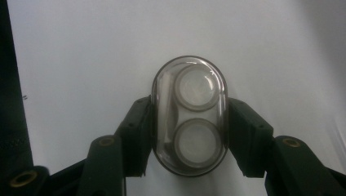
The camera sees the white table located at column 81, row 49 at a depth of 12 centimetres.
From the viewpoint of this photo, point column 26, row 152 is 11 centimetres away.
Point column 220, row 108 lies at a distance from the white table located at column 81, row 49 of about 10 centimetres.
In camera coordinates, point column 220, row 179 has a depth of 11 centimetres.
